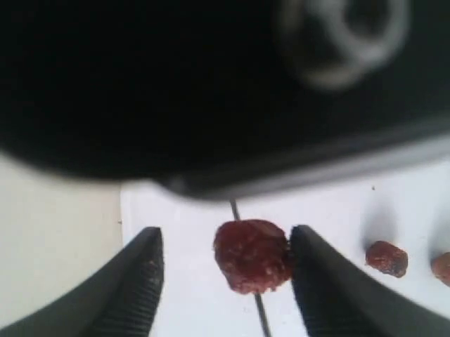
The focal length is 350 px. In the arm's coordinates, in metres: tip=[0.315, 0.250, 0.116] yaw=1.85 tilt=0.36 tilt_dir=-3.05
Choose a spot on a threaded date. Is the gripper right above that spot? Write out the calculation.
Threaded date: at (252, 254)
Spot straight below the gripper: (226, 247)
Error right in the image ≈ 0.009 m
Error up in the image ≈ -0.002 m
Image right, in the arm's axes = (cos(yaw), sin(yaw)) = (cos(1.85), sin(1.85)) = (-0.276, 0.961)
Image up, in the arm's axes = (-sin(yaw), cos(yaw)) = (-0.961, -0.276)
Move = error right * image right + error up * image up = 0.009 * (-0.276, 0.961) + (-0.002) * (-0.961, -0.276) = (-0.001, 0.009) m
Goal = tip + move = (0.315, 0.250) + (-0.001, 0.009) = (0.314, 0.259) m
Length of the move = sqrt((-0.001)^2 + 0.009^2) = 0.009 m
Lined up (within 0.02 m)? 0.009 < 0.02, so yes
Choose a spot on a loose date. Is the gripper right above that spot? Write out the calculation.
Loose date: at (387, 257)
Spot straight below the gripper: (226, 247)
Error right in the image ≈ 0.123 m
Error up in the image ≈ -0.035 m
Image right, in the arm's axes = (cos(yaw), sin(yaw)) = (cos(1.85), sin(1.85)) = (-0.276, 0.961)
Image up, in the arm's axes = (-sin(yaw), cos(yaw)) = (-0.961, -0.276)
Move = error right * image right + error up * image up = 0.123 * (-0.276, 0.961) + (-0.035) * (-0.961, -0.276) = (0.000, 0.128) m
Goal = tip + move = (0.315, 0.250) + (0.000, 0.128) = (0.315, 0.378) m
Length of the move = sqrt(0.000^2 + 0.128^2) = 0.128 m
Lined up (within 0.02 m)? 0.128 >= 0.02, so no
